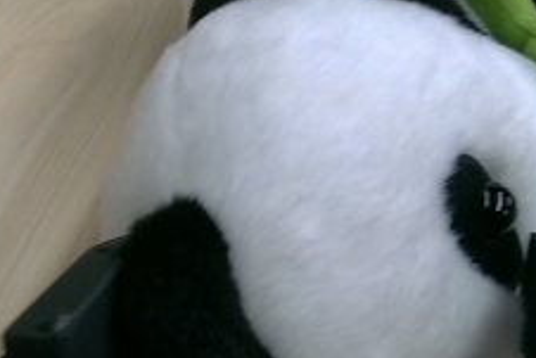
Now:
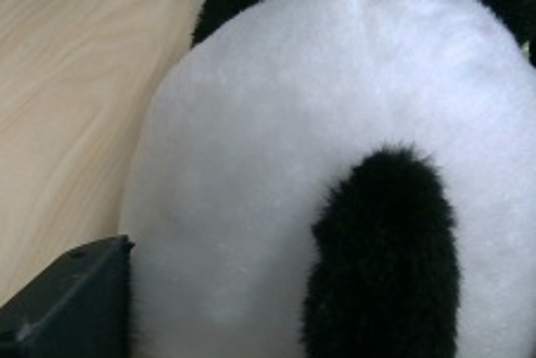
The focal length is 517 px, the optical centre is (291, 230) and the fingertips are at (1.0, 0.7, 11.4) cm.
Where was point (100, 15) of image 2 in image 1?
out of view
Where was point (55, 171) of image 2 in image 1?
[29, 140]
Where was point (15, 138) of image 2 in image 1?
out of view
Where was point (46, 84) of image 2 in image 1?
[19, 47]
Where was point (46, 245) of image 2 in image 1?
[19, 219]
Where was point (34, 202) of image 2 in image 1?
[6, 173]
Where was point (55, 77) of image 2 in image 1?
[29, 39]
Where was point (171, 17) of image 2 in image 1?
out of view
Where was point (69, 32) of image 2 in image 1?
out of view
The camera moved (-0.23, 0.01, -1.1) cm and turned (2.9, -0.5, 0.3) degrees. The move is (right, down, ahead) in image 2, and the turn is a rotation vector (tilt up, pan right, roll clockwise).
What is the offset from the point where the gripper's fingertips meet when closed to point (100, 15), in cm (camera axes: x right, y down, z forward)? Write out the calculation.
Match in image 1: out of view, so can't triangulate
Estimated depth ≈ 28.0 cm
Right of the camera ≈ -10.4 cm
Down from the camera ≈ -11.8 cm
From the fingertips = (right, down, depth) - fingertips = (-10.4, -11.8, 28.0) - (1.0, 0.7, 11.4) = (-11.4, -12.5, 16.6) cm
Between the fingers? no
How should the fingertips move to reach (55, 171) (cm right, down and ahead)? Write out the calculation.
Match in image 1: (29, 140)
Lens distortion: small
With the camera's turn undone = (29, 140) rotated by (-2.9, 0.5, -0.3) degrees = (36, 168)
Parallax in x = 36 - 55 = -19 px
Pixels from centre = 36 - 291 = -255 px
Depth = (focal length · move right - pixels from centre · move ahead) / parallax = (517 · (-0.23) - (-255) · (-1.1)) / (-19) = (-118.91 - 280.5) / (-19) = -399.41 / (-19) = 21.0 cm
Right of the camera = (x - centre x) · depth / focal length = (55 - 291) · 21.0 / 517 = -9.6 cm
Down from the camera = (y - centre y) · depth / focal length = (171 - 230) · 21.0 / 517 = -2.4 cm
From the fingertips = (right, down, depth) - fingertips = (-9.6, -2.4, 21.0) - (1.0, 0.7, 11.4) = (-10.6, -3.1, 9.6) cm
Between the fingers? no
